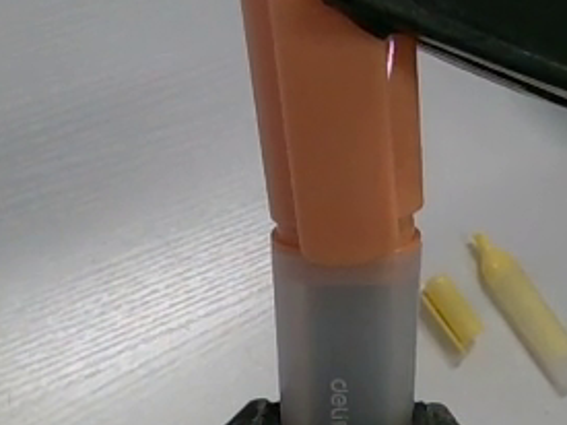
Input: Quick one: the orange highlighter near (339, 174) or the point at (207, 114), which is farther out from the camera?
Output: The point at (207, 114)
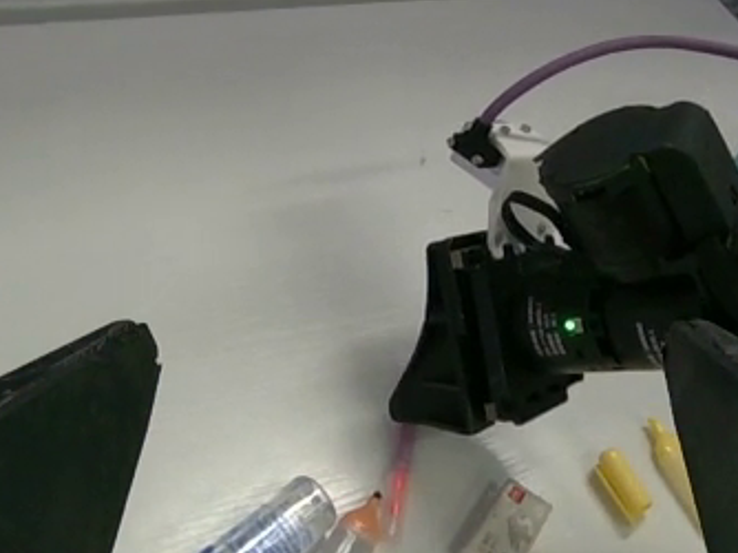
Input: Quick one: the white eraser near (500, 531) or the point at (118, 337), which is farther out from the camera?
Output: The white eraser near (500, 531)
